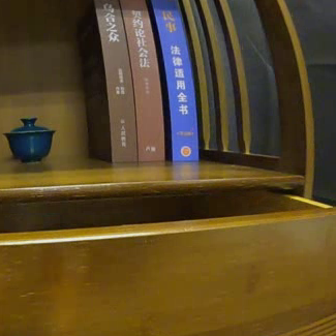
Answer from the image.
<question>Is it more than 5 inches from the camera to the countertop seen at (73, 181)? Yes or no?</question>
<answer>yes</answer>
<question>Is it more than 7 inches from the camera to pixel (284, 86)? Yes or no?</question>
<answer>yes</answer>
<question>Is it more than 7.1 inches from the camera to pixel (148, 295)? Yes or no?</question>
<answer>no</answer>
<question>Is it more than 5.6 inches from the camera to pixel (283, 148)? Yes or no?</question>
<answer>yes</answer>
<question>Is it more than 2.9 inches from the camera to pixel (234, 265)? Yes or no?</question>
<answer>yes</answer>
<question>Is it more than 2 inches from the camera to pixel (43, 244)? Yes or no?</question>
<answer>yes</answer>
